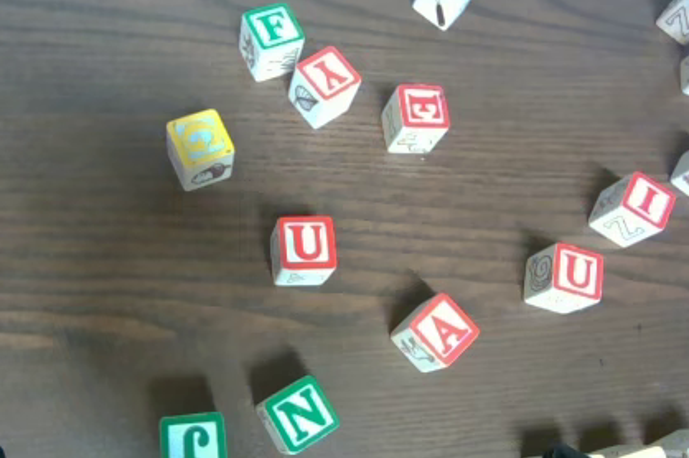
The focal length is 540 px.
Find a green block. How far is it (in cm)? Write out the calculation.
Location: (192, 432)
Endpoints: (161, 451), (225, 444)
Apparent span = √((225 - 161)² + (451 - 444)²) = 64 px
Real span ≈ 3.0 cm
Distance = focal length · real span / apparent span = 540 · 3.0 / 64 = 25.3 cm
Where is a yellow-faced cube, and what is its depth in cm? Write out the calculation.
Location: (200, 139)
Endpoints: (189, 115), (211, 182)
Apparent span = √((211 - 189)² + (182 - 115)²) = 71 px
Real span ≈ 3.9 cm
Distance = focal length · real span / apparent span = 540 · 3.9 / 71 = 29.7 cm
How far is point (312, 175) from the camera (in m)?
0.334
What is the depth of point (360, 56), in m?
0.365
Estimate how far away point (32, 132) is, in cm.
31.7
